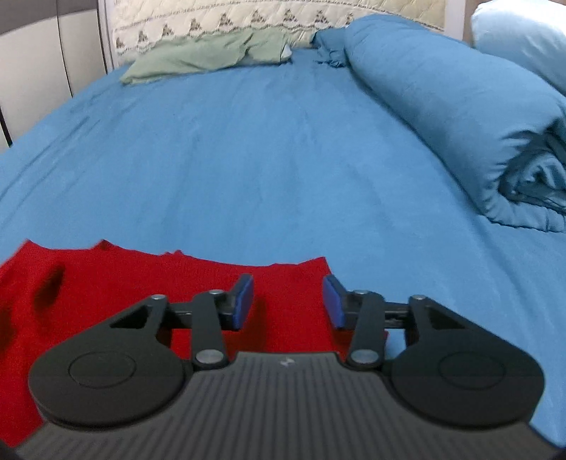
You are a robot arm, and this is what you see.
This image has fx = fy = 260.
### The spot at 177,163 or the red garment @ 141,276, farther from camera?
The spot at 177,163

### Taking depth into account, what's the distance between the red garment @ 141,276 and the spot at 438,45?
About 50.8 cm

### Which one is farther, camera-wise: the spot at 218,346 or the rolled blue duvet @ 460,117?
The rolled blue duvet @ 460,117

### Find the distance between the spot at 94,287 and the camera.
About 15.0 cm

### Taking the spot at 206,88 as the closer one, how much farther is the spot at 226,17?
About 28.4 cm

